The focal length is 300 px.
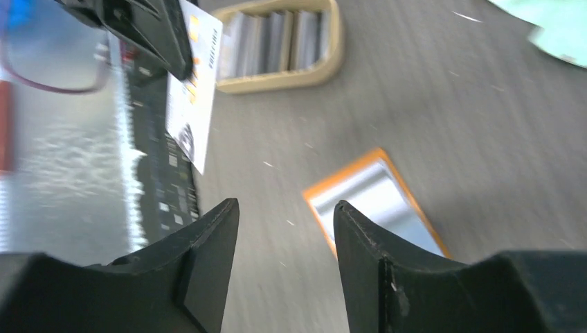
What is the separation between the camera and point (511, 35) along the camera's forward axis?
0.958 feet

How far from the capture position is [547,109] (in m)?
0.273

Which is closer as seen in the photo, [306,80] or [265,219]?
[306,80]

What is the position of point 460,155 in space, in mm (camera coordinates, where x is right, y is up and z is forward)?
(171, 15, 297)

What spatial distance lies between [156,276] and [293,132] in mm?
323

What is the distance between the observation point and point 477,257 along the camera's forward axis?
28.1 centimetres

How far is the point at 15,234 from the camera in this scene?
577 millimetres

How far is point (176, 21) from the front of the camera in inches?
6.14

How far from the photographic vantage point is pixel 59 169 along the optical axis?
54.8 centimetres

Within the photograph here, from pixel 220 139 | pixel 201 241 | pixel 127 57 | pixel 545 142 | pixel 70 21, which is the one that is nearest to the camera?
pixel 201 241

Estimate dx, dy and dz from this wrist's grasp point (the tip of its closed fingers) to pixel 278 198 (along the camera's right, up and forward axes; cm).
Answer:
(-1.1, -1.6, 22.2)

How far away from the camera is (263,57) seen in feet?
1.205

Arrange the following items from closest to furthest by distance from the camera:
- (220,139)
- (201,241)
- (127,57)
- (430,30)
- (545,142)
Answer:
(201,241)
(545,142)
(430,30)
(220,139)
(127,57)

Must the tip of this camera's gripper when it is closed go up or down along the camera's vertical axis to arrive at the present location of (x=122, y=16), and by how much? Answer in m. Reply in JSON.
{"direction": "up", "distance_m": 0.114}

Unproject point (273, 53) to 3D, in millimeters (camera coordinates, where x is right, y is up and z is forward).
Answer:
(-20, 142, 363)

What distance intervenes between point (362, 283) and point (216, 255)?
0.051m

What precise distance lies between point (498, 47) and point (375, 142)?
0.493 feet

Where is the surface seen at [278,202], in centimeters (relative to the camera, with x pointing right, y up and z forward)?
(-1.4, -3.9, 37.0)

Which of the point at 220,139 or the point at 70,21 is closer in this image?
the point at 220,139

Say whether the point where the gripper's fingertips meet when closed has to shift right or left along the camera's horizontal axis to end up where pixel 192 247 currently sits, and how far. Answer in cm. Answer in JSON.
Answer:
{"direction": "left", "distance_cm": 2.5}

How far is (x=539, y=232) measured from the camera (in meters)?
0.265

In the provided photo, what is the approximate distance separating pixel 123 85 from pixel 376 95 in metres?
0.421

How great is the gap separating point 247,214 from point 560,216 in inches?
12.53

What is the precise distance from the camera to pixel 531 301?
0.033 metres

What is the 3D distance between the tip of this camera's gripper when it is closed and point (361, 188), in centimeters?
18.9

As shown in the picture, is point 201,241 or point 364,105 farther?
point 364,105

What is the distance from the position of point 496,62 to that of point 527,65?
1.01 inches
